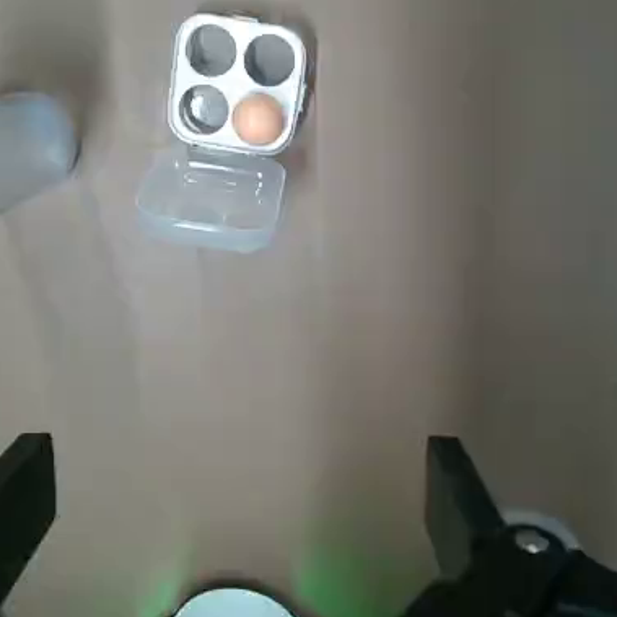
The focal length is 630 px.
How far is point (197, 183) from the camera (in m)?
0.495
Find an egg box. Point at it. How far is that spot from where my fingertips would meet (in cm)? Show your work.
Where the fingertips would meet: at (244, 445), depth ≈ 15.6 cm
Egg box: at (212, 191), depth ≈ 48.2 cm
Forward = object depth - fingertip depth = 48.2 - 15.6 = 32.6 cm
Right of the fingertips ≈ -4.2 cm
Down from the fingertips ≈ -8.8 cm
Distance = √(forward² + right² + down²) = √(32.6² + (-4.2)² + (-8.8)²) = 34.0 cm
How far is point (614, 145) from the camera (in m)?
0.532
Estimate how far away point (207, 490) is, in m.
0.649
